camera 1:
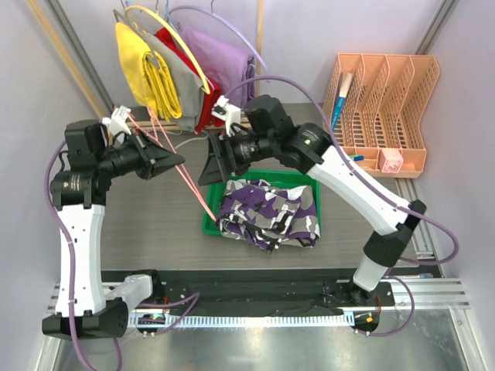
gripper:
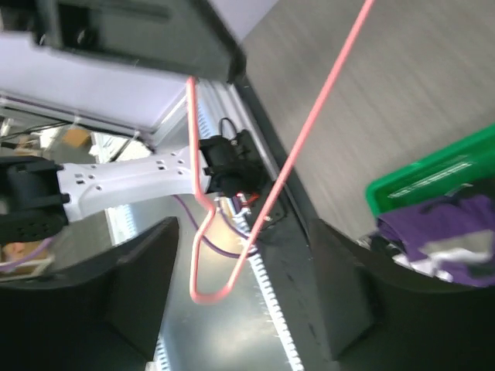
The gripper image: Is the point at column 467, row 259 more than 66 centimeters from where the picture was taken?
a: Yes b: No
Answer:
b
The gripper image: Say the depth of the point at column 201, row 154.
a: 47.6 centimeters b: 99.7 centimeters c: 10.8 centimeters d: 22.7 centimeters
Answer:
a
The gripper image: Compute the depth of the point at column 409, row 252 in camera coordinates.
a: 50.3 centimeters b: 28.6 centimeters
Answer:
b
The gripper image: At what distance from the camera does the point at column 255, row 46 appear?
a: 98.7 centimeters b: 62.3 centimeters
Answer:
b
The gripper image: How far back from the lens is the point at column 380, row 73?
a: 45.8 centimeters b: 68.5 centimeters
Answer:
a
